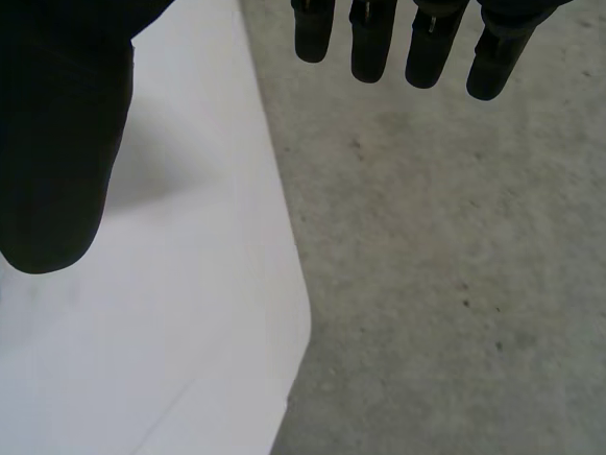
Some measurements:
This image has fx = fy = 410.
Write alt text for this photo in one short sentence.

A black robotic hand hovers over the edge of a white surface above a mottled grey floor.

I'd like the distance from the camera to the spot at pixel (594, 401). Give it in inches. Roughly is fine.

Maybe 21 in.

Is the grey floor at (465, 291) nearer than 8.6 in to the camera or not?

no

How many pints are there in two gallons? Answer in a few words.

16 pints

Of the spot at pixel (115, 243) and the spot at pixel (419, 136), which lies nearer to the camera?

It's the spot at pixel (115, 243).

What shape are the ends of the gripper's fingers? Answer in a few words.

Rounded, blunt tips

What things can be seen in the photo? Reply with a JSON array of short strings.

["black robot fingers", "white flat surface", "speckled grey floor"]

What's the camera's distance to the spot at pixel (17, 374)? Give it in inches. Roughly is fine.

Roughly 6 in from the viewpoint.

